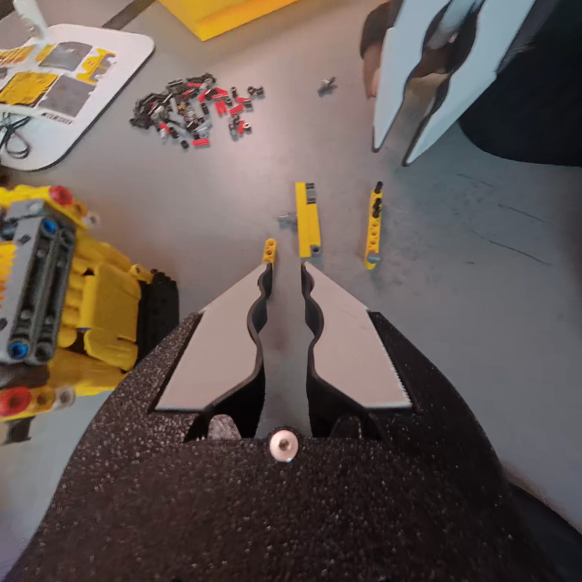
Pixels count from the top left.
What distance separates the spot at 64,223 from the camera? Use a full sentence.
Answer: The z-distance from the camera to the spot at 64,223 is 0.102 m.
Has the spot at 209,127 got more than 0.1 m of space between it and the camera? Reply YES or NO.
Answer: YES
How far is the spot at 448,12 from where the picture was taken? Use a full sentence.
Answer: From where the picture was taken, the spot at 448,12 is about 0.160 m away.
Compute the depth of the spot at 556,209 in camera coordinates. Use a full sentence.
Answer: The camera depth at the spot at 556,209 is 0.195 m.
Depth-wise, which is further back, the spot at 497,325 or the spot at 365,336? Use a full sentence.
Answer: Comparing how far the spot at 497,325 and the spot at 365,336 are from the camera, the farther is the spot at 497,325.
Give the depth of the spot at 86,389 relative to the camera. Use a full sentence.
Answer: The spot at 86,389 sits 0.104 m from the camera.
